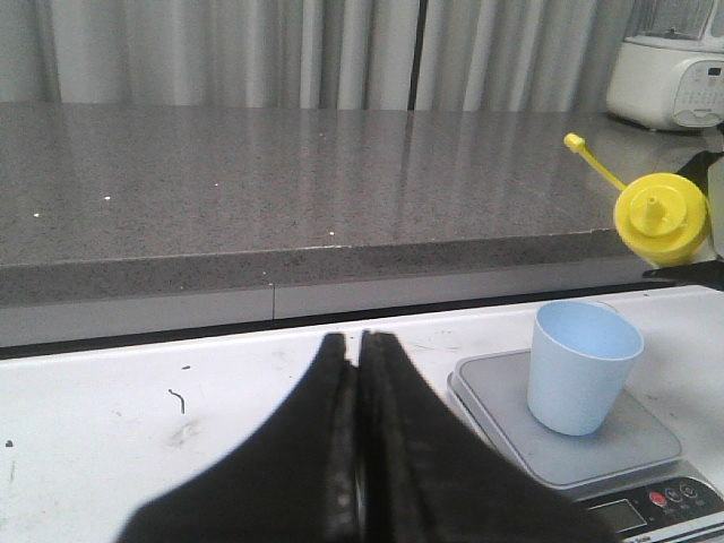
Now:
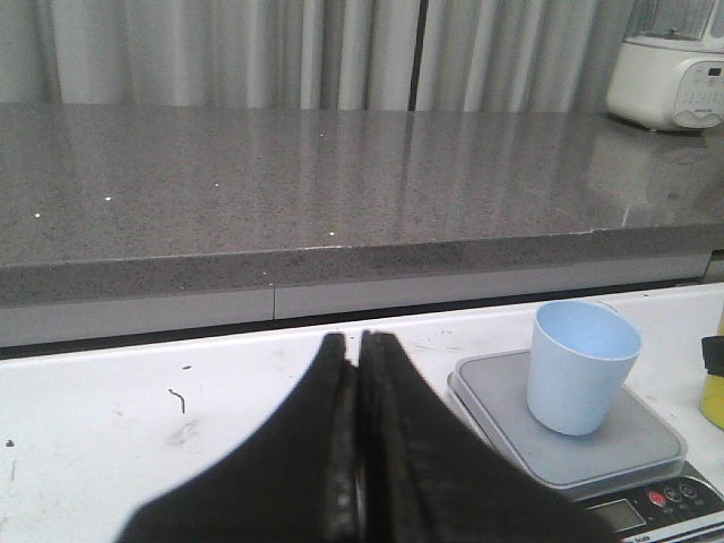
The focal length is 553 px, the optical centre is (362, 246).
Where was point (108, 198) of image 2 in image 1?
[107, 197]
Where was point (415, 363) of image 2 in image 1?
[415, 363]
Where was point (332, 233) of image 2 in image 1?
[331, 233]
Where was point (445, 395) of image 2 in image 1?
[445, 395]
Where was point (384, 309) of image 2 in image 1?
[384, 309]
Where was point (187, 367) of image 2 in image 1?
[186, 367]
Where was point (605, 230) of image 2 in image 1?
[605, 229]
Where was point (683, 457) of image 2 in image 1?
[684, 457]
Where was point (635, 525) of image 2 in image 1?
[636, 525]
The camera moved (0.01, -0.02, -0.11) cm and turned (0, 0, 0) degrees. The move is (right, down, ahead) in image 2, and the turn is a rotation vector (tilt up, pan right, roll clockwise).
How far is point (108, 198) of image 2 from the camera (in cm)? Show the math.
Same point in image 1: (107, 197)
Lens distortion: small
Corrected for the turn = (107, 197) rotated by (0, 0, 0) degrees = (107, 197)
Disparity in x = 107 - 108 = -1 px, too small to triangulate
Depth by eye ~ 64.4 cm
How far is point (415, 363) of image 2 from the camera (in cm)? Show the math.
Same point in image 1: (415, 363)
Lens distortion: small
Corrected for the turn = (415, 363) rotated by (0, 0, 0) degrees = (415, 363)
Disparity in x = 415 - 415 = 0 px, too small to triangulate
Depth by eye ~ 55.4 cm
